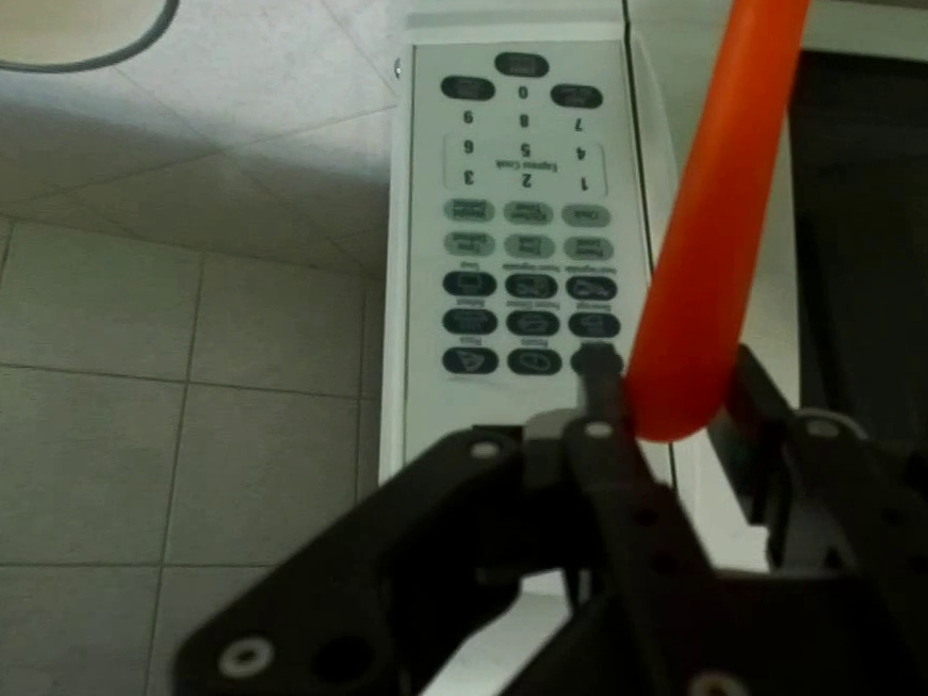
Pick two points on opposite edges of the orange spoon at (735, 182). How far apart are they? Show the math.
Real span ≈ 1.7 cm
Edges: (684, 170), (768, 191)
Span in the image = √((768 − 684)² + (191 − 170)²) = 87 px
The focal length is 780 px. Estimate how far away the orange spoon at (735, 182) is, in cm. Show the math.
Depth = focal length × real span / span in the image = 780 × 1.7 / 87 = 15.2 cm
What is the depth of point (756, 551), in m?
0.208
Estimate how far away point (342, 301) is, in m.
0.558
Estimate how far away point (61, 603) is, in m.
0.420
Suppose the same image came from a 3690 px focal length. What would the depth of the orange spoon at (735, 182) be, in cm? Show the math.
Depth = focal length × real span / span in the image = 3690 × 1.7 / 87 = 72.1 cm
